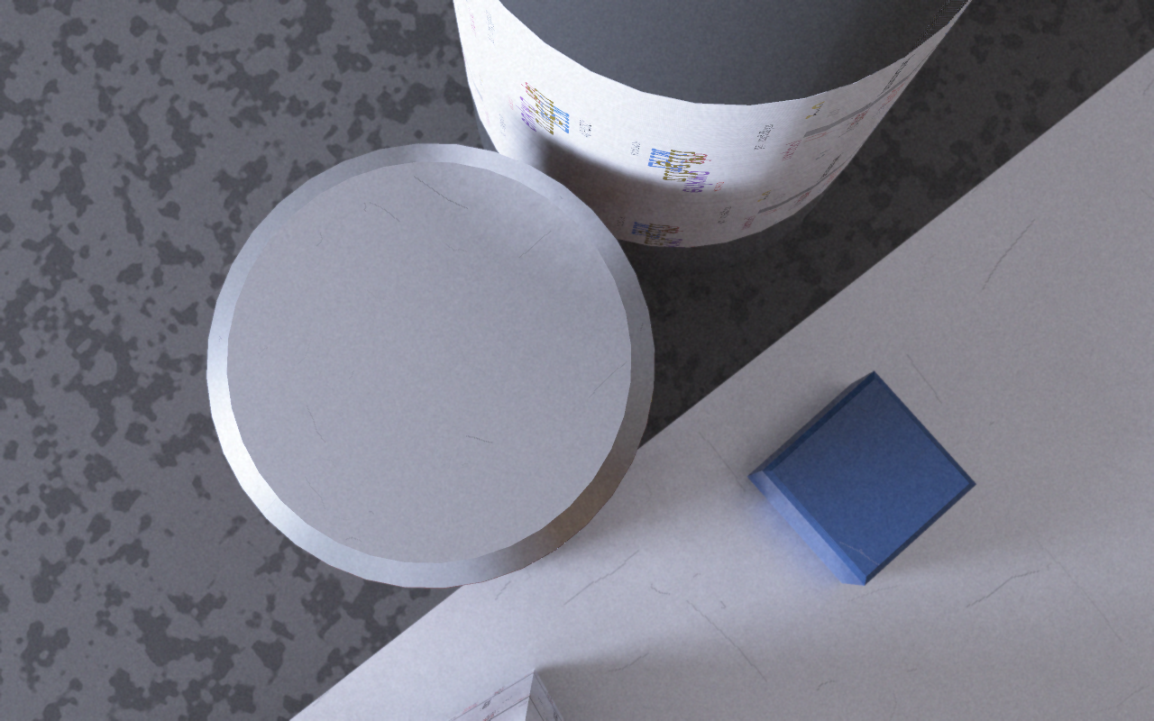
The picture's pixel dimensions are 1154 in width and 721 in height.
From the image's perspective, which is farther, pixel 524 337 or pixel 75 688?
pixel 75 688

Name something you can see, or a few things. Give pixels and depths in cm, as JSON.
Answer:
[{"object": "cube", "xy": [862, 480], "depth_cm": 36.3}]

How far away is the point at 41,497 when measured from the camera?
39.3 centimetres

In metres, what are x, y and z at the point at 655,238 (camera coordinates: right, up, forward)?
(0.016, 0.024, 0.351)

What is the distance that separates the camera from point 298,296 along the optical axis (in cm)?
28.7

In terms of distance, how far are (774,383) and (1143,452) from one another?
0.278ft

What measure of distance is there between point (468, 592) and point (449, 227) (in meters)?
0.126

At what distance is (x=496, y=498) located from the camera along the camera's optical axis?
28.4 centimetres

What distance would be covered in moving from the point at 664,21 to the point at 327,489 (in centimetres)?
10.7

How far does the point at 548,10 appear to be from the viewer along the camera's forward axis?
0.230 m

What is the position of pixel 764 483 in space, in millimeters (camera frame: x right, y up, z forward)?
(40, -26, 377)

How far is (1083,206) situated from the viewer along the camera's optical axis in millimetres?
402

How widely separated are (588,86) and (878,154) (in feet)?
0.539

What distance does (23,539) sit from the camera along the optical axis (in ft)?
1.285

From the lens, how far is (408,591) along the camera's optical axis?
391mm

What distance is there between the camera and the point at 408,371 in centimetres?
28.6

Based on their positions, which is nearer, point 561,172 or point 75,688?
point 561,172

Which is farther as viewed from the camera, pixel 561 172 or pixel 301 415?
pixel 561 172
